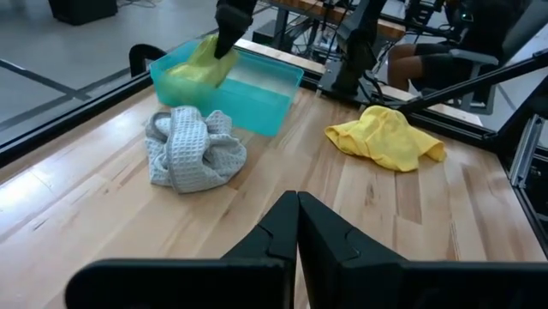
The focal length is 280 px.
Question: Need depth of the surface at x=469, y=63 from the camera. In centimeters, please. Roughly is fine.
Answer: ~162 centimeters

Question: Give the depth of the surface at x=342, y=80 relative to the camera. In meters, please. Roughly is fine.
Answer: ~0.66 meters

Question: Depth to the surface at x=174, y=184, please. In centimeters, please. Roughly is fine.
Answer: ~36 centimeters

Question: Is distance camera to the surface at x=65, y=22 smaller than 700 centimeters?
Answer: yes

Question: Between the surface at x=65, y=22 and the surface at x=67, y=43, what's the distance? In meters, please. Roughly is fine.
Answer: ~0.55 meters

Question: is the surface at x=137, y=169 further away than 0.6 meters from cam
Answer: no

